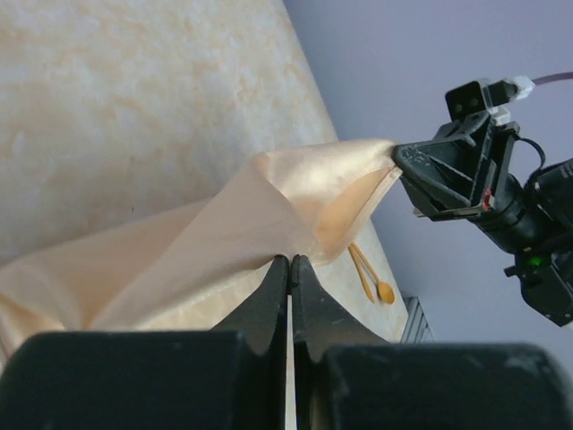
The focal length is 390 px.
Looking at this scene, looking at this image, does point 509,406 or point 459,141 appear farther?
point 459,141

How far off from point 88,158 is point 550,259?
43.2 cm

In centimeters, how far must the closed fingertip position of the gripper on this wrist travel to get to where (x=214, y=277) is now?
4.0

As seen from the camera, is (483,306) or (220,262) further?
(483,306)

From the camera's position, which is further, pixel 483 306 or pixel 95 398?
pixel 483 306

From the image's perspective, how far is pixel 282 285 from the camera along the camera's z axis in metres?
0.111

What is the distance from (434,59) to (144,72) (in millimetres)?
495

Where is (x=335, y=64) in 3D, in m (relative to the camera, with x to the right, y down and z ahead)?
(0.093, -0.288, 0.736)

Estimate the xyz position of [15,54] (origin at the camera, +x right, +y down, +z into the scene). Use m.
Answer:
(-0.206, -0.122, 0.293)

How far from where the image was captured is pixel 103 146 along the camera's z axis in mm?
336

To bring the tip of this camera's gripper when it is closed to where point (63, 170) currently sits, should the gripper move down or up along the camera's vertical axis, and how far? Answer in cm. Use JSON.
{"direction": "up", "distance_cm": 5.4}

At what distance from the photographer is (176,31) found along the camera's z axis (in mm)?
441

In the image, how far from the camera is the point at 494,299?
79.7 centimetres

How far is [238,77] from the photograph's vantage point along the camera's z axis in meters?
0.518

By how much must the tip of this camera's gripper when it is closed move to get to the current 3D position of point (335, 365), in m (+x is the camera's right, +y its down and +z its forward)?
(0.002, -0.006, -0.116)

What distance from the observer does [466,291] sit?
0.818 metres

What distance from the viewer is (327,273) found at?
23.27 inches

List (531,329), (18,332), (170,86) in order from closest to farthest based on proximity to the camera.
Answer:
(18,332)
(170,86)
(531,329)

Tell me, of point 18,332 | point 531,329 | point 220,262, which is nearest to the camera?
point 220,262

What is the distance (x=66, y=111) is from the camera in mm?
316

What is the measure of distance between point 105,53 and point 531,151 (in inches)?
25.77

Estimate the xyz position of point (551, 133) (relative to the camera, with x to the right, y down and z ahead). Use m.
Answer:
(0.438, -0.134, 0.626)

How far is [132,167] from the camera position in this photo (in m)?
0.354

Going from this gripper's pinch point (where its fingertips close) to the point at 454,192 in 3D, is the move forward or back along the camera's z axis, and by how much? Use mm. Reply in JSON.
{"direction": "forward", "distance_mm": 166}

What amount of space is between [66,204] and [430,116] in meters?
0.613

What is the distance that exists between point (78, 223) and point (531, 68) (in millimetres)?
671

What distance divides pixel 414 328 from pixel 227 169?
1.923 ft
